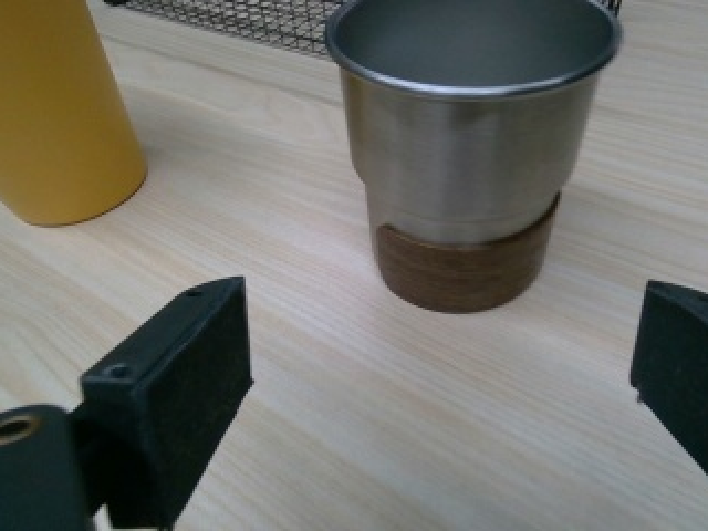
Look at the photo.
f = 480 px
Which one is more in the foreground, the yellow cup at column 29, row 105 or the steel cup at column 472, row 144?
The steel cup
